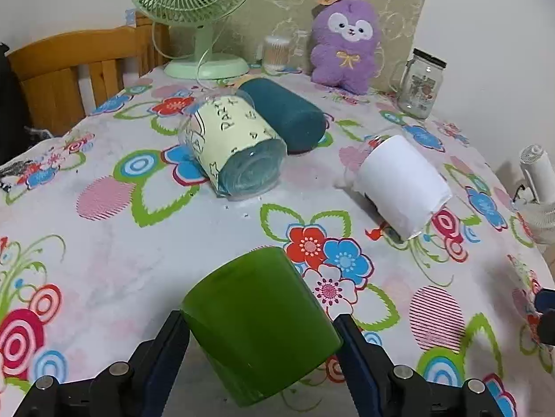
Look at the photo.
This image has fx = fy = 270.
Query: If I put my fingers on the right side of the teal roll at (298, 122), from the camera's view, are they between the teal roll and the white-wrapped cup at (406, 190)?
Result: yes
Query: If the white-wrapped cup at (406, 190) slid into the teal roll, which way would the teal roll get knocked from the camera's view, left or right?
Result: left
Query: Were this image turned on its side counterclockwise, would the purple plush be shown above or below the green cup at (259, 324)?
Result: above
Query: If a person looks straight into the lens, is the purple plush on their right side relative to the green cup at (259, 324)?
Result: no
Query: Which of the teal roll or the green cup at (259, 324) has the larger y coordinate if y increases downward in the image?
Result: the green cup
